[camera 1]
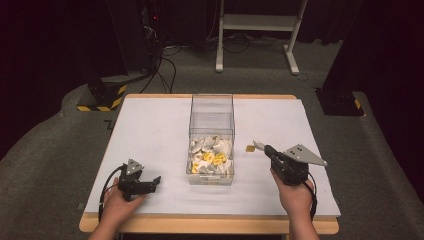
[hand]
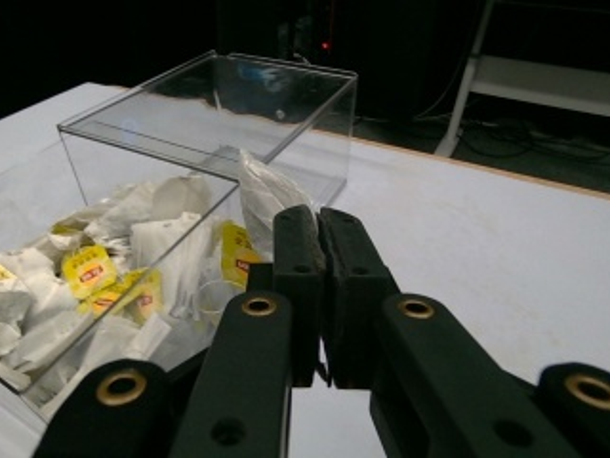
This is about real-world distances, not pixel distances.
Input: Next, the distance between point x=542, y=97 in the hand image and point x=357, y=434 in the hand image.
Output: about 175.4 centimetres
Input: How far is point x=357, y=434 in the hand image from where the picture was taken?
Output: about 23.4 centimetres
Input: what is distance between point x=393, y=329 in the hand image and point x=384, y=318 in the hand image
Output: about 0.4 centimetres
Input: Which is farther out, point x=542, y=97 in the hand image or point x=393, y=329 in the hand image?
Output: point x=542, y=97 in the hand image
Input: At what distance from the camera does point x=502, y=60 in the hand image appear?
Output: about 175.5 centimetres
